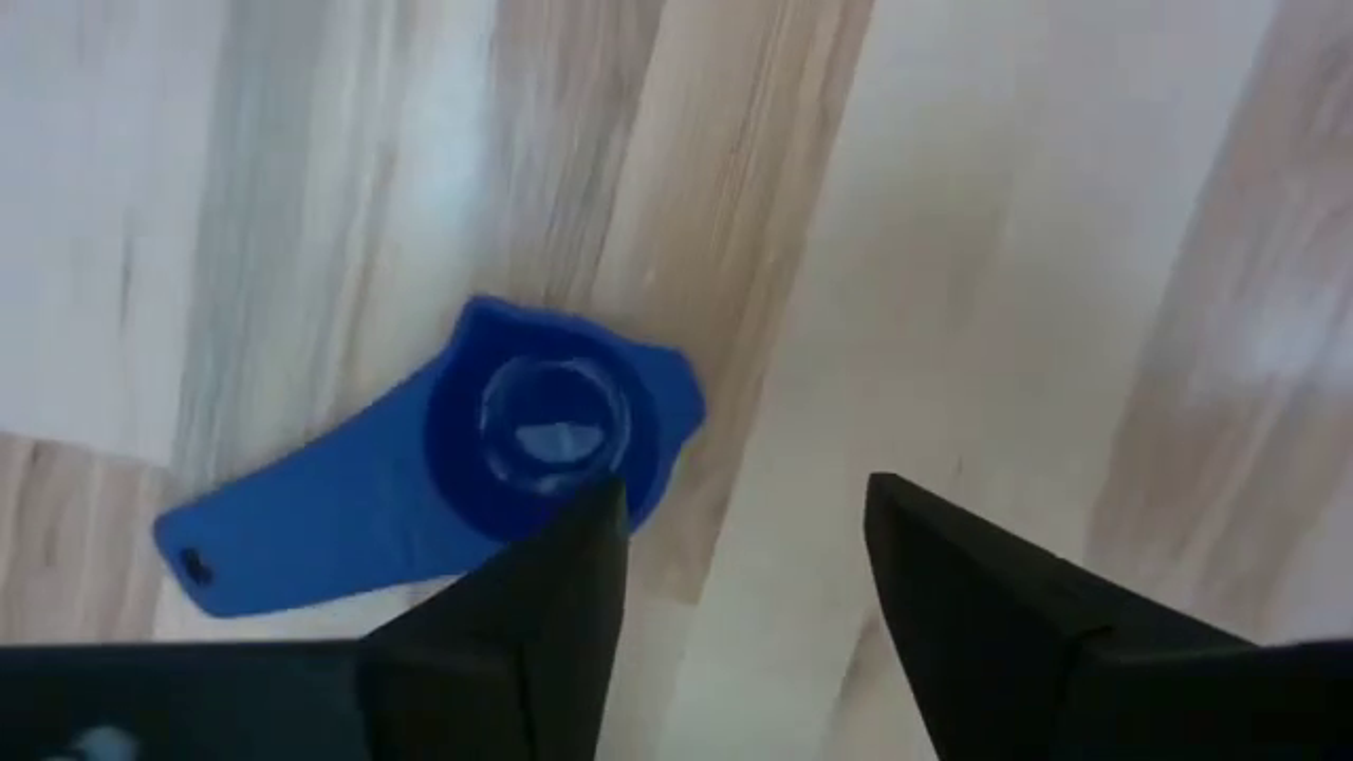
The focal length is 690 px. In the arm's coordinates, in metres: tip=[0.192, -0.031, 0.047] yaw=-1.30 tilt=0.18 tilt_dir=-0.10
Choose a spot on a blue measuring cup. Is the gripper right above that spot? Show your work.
Blue measuring cup: pixel (542, 432)
Where the gripper would land: (709, 423)
Error right in the image ≈ -0.038 m
Error up in the image ≈ 0.002 m
Image right, in the arm's axes = (cos(yaw), sin(yaw)) = (cos(-1.30), sin(-1.30)) = (0.267, -0.964)
Image up, in the arm's axes = (-sin(yaw), cos(yaw)) = (0.964, 0.267)
Move = error right × image right + error up × image up = -0.038 × (0.267, -0.964) + 0.002 × (0.964, 0.267) = (-0.008, 0.037) m
Goal = tip + move = (0.192, -0.031) + (-0.008, 0.037) = (0.184, 0.006) m
Length of the move = √((-0.008)² + 0.037²) = 0.038 m
Lined up (within 0.02 m)? 0.038 ≥ 0.02, so no
